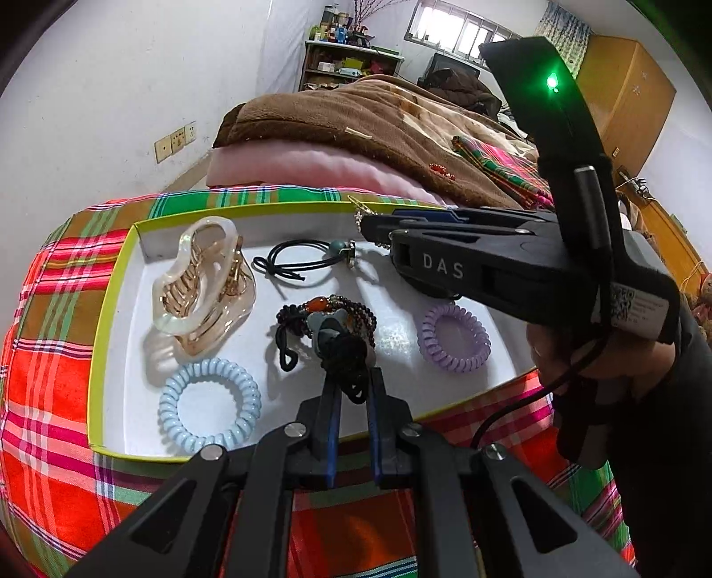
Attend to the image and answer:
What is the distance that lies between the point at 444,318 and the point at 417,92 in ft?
5.359

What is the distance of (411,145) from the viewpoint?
0.428m

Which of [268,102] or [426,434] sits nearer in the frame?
[426,434]

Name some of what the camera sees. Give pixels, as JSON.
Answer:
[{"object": "light blue coil tie", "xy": [208, 405]}, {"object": "black elastic tie", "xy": [293, 262]}, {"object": "purple coil tie", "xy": [453, 337]}]

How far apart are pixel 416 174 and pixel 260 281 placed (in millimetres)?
304

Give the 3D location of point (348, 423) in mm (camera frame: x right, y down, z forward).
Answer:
(-2, 61, 133)

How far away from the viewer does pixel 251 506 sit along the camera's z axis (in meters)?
0.046

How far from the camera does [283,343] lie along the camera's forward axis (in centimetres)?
13.7

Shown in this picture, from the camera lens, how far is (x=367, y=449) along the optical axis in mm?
127

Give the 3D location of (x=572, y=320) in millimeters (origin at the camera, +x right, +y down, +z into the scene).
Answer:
(68, 4, 64)

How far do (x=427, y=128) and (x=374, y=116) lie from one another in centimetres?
25.6

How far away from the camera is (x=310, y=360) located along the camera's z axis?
14.9 cm

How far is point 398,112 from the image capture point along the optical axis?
506 mm

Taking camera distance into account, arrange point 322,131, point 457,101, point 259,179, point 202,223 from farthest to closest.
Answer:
point 457,101
point 259,179
point 322,131
point 202,223

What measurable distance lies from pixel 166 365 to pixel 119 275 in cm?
6.4

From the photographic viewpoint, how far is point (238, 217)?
0.562 ft

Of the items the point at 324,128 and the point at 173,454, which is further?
the point at 324,128

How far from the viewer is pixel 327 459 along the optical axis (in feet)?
0.226
